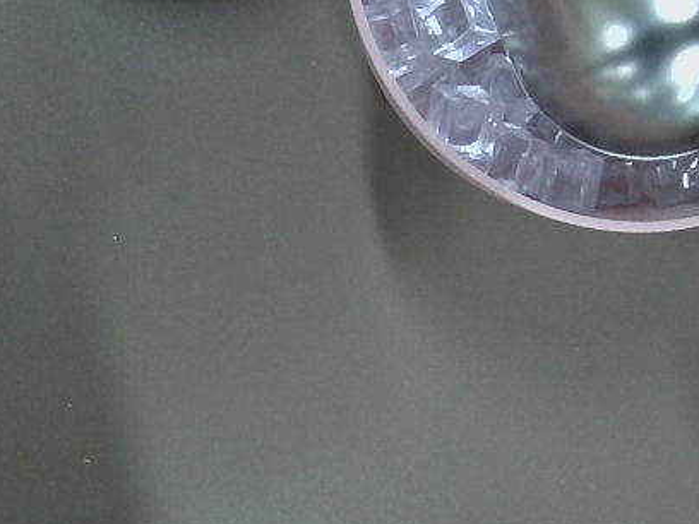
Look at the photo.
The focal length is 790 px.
In camera coordinates, the spoon seen at (593, 17) has a depth of 0.28 meters.
The z-distance from the camera to the spot at pixel (52, 187) is 0.34 meters.
A string stretched from the spot at pixel (52, 187) to the spoon seen at (593, 17) would measure 0.23 meters.
From the lens, the spot at pixel (208, 307) is about 0.34 meters away.
The spot at pixel (427, 341) is at a depth of 0.35 meters.
In camera coordinates, the spot at pixel (96, 62) has a depth of 0.34 meters.
